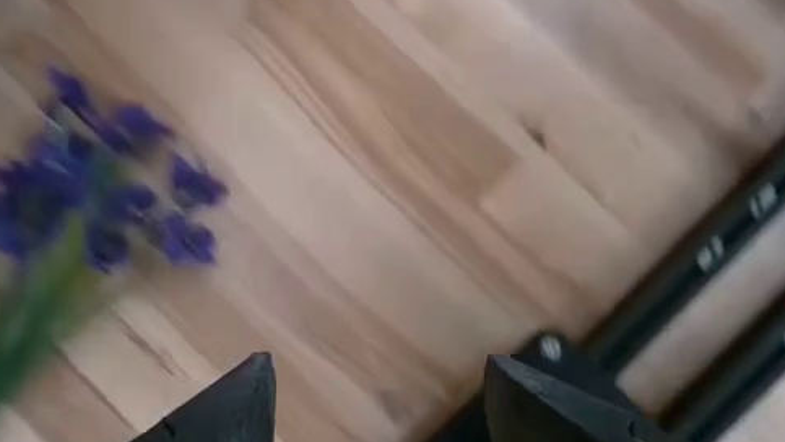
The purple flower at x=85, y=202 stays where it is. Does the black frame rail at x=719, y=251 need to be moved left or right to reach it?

left

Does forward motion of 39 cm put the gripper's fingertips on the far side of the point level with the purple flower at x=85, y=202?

yes

